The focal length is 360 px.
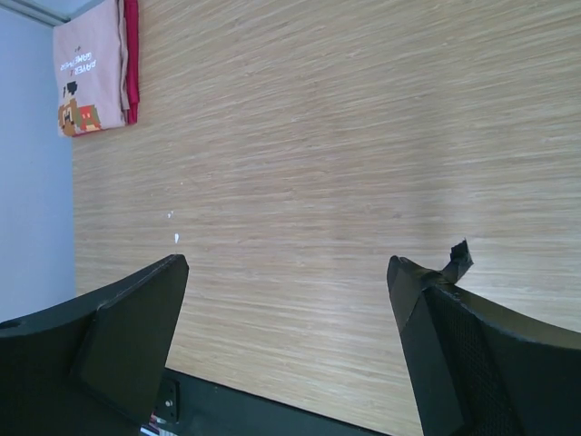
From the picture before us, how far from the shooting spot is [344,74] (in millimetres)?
420

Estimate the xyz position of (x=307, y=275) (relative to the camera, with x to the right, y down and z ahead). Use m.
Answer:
(0.019, 0.074, 0.451)

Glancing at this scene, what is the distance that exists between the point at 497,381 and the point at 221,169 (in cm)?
49.4

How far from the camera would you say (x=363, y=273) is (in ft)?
1.344

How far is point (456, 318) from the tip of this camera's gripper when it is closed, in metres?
0.075

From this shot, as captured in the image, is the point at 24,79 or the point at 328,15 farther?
the point at 24,79

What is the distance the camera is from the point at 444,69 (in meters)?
0.360

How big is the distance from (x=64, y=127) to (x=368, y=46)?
2.097 ft

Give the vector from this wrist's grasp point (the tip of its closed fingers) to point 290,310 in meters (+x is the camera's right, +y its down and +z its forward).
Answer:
(0.000, 0.103, 0.316)

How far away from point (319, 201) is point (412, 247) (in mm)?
125

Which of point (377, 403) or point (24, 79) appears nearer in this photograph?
point (377, 403)

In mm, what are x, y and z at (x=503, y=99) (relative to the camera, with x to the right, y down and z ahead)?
(199, -111, 332)

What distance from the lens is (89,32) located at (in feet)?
2.164

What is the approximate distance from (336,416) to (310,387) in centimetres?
4.5

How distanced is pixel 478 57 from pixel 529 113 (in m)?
0.074

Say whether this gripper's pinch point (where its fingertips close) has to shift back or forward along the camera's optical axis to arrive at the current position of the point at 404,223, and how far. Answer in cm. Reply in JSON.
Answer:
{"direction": "forward", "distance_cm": 23.4}

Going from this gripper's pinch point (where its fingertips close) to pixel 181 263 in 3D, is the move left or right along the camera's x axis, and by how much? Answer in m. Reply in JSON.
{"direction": "left", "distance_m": 0.041}

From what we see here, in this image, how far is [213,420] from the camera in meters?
0.538

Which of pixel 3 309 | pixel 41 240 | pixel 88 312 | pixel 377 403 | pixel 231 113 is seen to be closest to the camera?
pixel 88 312

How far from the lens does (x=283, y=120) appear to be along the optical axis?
46.8 cm

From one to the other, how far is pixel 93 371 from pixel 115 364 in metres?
0.011

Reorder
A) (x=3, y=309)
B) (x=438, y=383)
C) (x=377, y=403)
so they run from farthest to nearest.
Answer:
1. (x=3, y=309)
2. (x=377, y=403)
3. (x=438, y=383)

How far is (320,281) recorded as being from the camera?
17.34 inches

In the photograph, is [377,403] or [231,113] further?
[231,113]

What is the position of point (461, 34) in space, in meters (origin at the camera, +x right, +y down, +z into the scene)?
(0.169, -0.182, 0.351)

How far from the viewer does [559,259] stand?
31.0 cm

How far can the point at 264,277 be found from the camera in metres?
0.488
